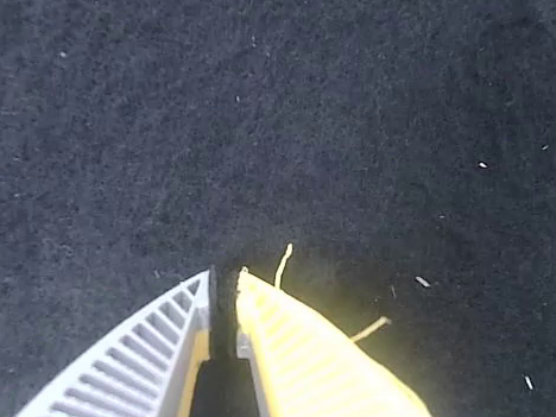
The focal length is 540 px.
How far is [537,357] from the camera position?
0.142 metres

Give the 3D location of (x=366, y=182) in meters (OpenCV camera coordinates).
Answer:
(0.023, -0.007, 0.139)

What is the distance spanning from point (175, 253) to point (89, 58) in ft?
0.168

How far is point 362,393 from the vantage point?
0.087 metres

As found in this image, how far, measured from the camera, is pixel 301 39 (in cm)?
13.8

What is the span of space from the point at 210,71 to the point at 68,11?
36 millimetres

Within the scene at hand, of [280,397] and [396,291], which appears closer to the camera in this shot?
[280,397]

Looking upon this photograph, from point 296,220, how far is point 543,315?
0.230ft

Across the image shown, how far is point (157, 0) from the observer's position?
0.437 ft

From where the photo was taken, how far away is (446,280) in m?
0.140

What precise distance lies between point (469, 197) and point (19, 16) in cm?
12.0

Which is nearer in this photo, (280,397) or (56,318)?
(280,397)

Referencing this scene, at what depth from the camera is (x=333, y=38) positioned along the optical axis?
139 mm

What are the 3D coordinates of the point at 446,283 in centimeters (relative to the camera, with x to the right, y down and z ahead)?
(4.3, 1.9, 14.0)

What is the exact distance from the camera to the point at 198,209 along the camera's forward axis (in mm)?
132

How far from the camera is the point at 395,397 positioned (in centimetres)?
8.5

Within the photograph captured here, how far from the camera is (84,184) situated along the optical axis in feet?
0.420

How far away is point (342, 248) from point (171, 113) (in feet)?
0.178

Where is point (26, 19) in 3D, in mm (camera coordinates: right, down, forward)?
(-60, -45, 128)

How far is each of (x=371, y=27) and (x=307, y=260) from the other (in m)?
0.062

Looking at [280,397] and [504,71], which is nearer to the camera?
[280,397]
